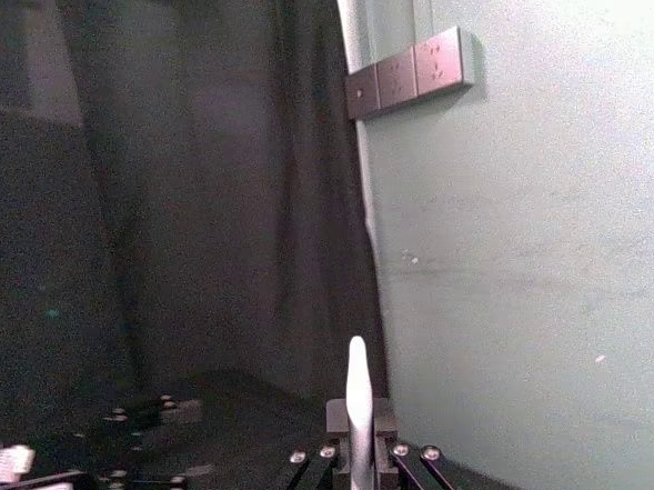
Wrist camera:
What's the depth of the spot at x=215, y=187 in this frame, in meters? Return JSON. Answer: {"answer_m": 0.82}
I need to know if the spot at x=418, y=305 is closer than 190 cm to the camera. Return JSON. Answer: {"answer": true}
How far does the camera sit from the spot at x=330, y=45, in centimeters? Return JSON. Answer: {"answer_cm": 87}
